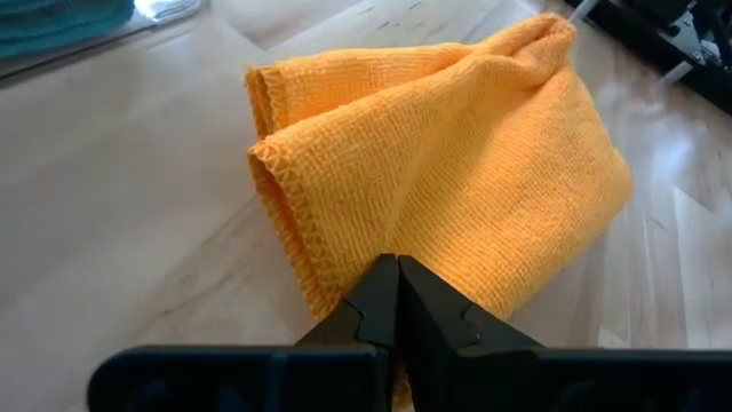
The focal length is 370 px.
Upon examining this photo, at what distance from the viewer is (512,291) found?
4.67 inches

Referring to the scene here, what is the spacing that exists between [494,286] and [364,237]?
45 millimetres

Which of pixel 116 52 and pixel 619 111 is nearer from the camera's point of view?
pixel 116 52

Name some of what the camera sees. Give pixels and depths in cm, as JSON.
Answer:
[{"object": "orange towel", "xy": [456, 172], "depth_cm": 13.6}, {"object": "teal cloth", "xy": [57, 21], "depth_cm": 11.6}]

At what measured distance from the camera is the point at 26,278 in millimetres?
85

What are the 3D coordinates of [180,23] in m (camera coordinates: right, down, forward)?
(-0.077, -0.076, 0.149)

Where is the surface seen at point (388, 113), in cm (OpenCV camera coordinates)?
(0.6, -2.9, 11.2)

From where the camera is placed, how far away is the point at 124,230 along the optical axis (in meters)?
0.099

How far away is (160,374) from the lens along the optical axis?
3.4 cm

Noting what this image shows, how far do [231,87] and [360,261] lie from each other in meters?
0.088

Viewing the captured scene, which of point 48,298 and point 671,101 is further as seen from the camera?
point 671,101

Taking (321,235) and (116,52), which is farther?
(116,52)

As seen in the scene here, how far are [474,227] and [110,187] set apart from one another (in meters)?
0.112

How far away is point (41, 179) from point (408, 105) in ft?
0.347

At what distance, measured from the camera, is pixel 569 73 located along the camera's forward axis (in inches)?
7.44

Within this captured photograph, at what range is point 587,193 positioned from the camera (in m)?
0.151

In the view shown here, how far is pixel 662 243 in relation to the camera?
0.192 metres

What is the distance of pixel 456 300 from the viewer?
7.5 centimetres
